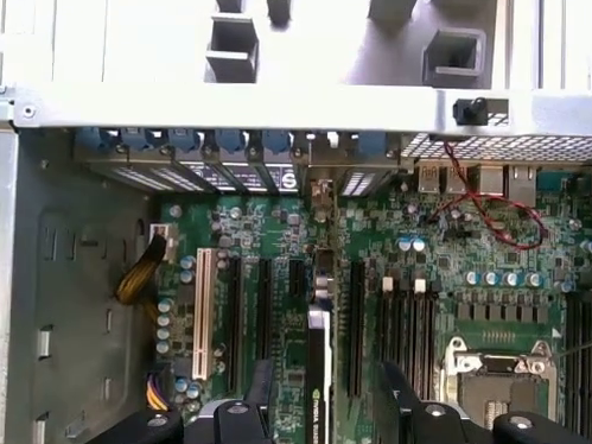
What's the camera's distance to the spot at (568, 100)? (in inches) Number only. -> 6.6
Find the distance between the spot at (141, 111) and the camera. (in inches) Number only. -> 6.7
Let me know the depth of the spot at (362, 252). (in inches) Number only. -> 12.4
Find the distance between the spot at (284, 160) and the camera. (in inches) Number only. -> 8.4
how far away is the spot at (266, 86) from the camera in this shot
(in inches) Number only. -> 6.7
